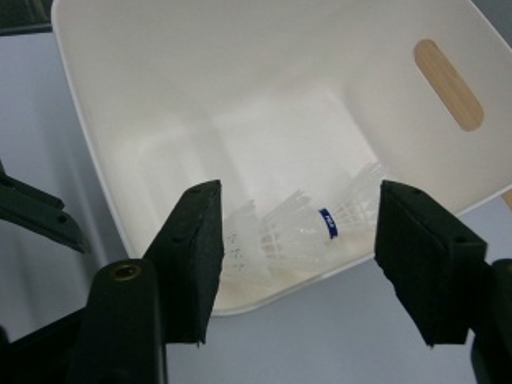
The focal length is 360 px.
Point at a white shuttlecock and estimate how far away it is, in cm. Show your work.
Location: (244, 264)
Edges: (233, 214), (248, 283)
Apparent span = √((248 − 233)² + (283 − 214)²) = 71 px
Actual span ≈ 5.0 cm
Distance = focal length × actual span ÷ apparent span = 360 × 5.0 ÷ 71 = 25.4 cm
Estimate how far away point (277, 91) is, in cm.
33.9
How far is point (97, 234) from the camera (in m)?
0.261
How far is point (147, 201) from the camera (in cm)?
27.7
